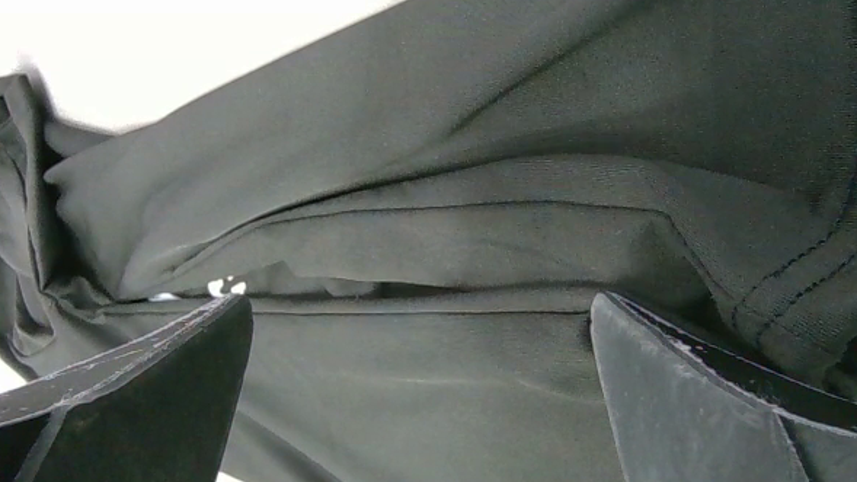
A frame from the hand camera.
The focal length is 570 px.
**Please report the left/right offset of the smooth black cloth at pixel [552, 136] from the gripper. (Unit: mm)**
right 35 millimetres

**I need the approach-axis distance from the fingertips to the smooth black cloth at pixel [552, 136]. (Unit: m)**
0.037 metres

